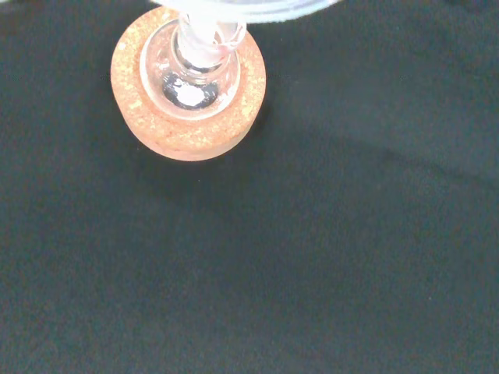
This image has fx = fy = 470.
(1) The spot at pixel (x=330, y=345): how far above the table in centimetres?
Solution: Its height is 0.0 cm.
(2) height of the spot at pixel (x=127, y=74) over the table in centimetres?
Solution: Its height is 2.9 cm.
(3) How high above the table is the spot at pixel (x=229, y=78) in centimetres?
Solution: Its height is 3.5 cm.
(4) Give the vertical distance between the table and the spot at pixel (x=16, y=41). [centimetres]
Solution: Its height is 0.0 cm.
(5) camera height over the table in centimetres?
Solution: The camera is at 26.1 cm.
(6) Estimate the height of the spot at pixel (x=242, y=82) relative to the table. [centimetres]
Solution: Its height is 2.9 cm.
